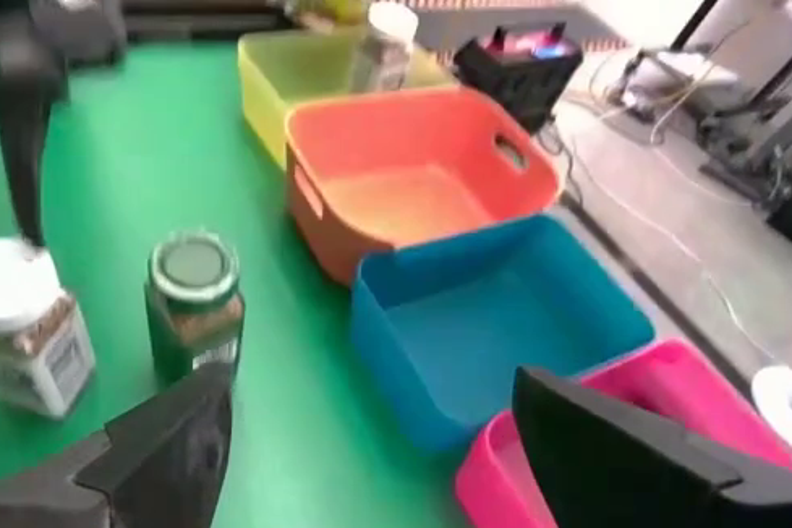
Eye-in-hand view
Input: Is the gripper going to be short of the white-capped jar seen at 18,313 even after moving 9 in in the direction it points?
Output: no
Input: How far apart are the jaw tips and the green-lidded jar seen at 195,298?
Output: I'd put it at 159 mm.
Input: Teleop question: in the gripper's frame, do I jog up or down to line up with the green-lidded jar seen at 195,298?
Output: Go down.
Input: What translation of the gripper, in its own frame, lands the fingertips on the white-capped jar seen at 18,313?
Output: It's 145 mm to the left, 31 mm down and 112 mm forward.
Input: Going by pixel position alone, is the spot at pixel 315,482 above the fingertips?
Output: No.
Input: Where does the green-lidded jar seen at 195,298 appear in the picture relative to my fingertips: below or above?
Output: In the picture, the green-lidded jar seen at 195,298 is above the fingertips.
